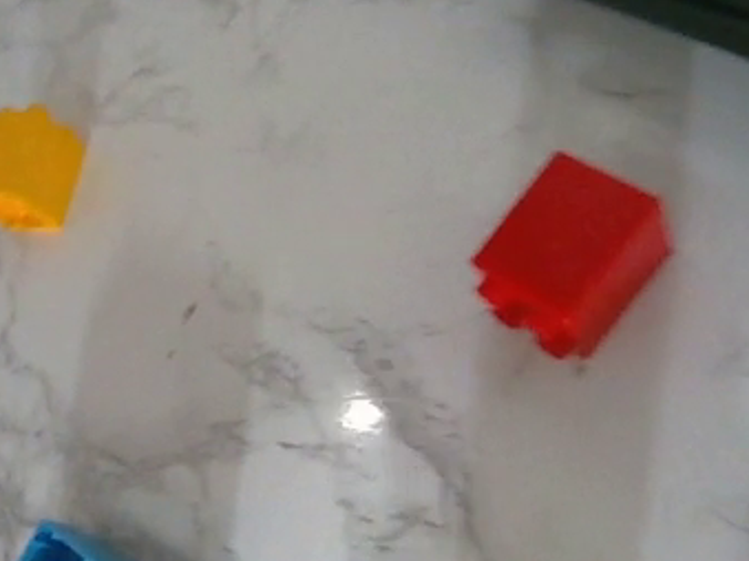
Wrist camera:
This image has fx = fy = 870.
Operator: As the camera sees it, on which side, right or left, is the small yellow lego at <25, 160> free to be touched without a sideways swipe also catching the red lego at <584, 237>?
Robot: left
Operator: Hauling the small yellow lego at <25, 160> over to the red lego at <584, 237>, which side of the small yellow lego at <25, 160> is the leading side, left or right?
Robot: right
